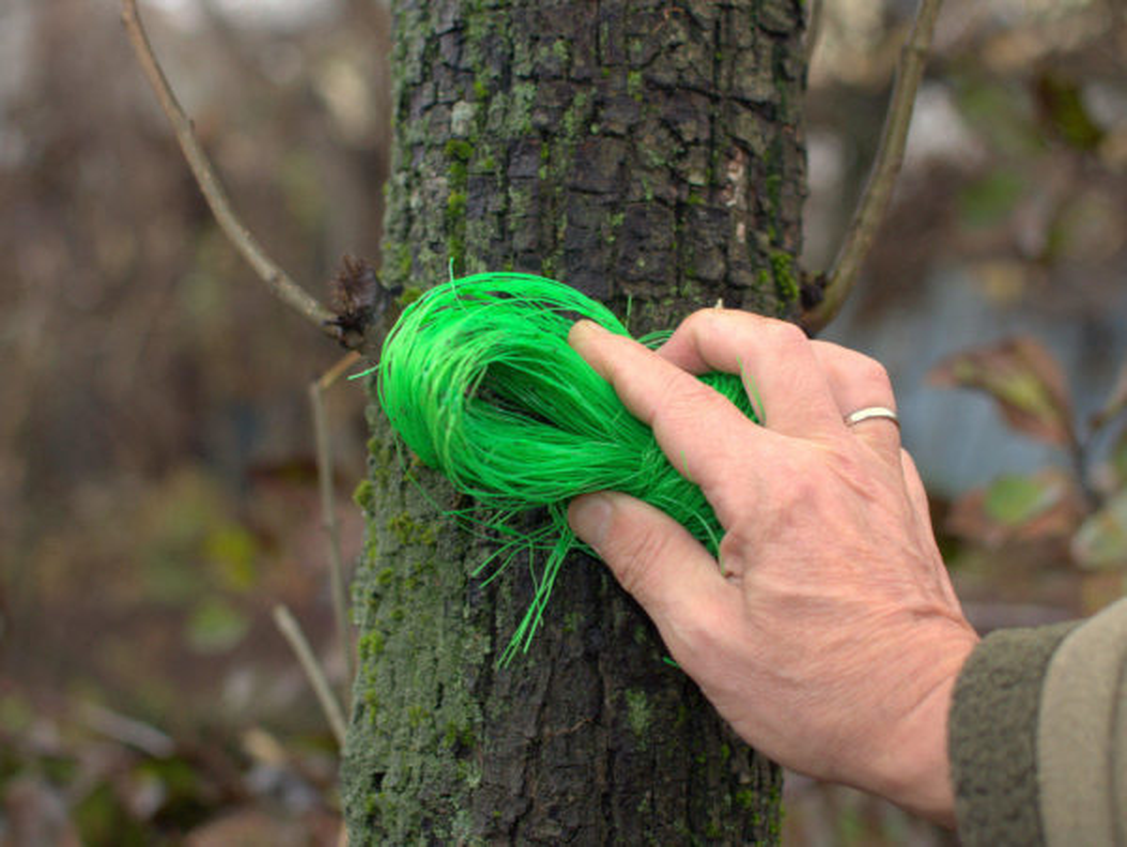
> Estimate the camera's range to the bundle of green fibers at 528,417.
44.8 centimetres.
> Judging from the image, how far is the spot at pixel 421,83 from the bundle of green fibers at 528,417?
14.7 centimetres.
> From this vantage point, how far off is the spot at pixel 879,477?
42.0 centimetres.
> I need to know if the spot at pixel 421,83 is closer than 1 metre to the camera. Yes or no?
Yes.
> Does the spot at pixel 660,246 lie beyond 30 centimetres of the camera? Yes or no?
Yes.
